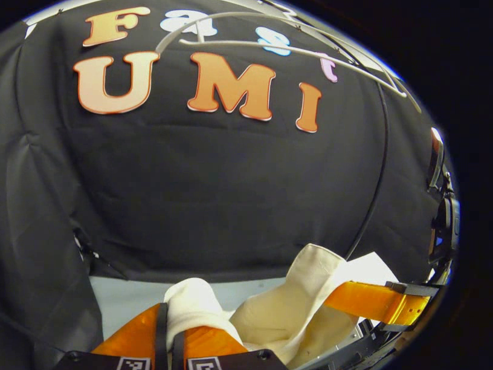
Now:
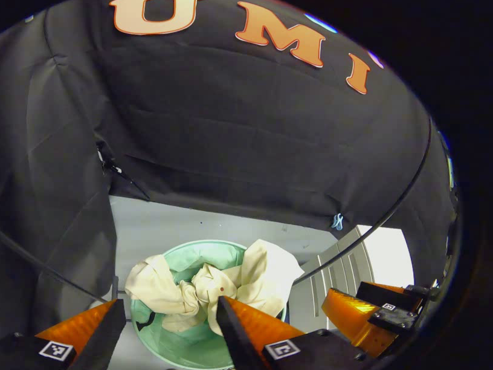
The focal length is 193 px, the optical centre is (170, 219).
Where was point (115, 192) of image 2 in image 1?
[95, 273]
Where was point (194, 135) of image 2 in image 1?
[161, 217]
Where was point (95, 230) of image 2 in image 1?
[80, 308]
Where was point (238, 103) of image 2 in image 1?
[195, 183]
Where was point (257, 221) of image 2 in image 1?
[235, 283]
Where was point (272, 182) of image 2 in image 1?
[240, 247]
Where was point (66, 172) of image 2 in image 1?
[49, 257]
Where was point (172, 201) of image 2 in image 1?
[150, 277]
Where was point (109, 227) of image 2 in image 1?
[93, 305]
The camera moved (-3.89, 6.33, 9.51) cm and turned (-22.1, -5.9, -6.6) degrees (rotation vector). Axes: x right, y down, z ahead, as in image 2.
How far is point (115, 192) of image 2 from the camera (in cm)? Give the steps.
In image 1: (95, 273)
Lens distortion: too large to triangulate
Depth by eye ≈ 134.3 cm
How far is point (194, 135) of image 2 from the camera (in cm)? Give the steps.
In image 1: (161, 217)
Lens distortion: too large to triangulate
Depth by eye ≈ 81.1 cm
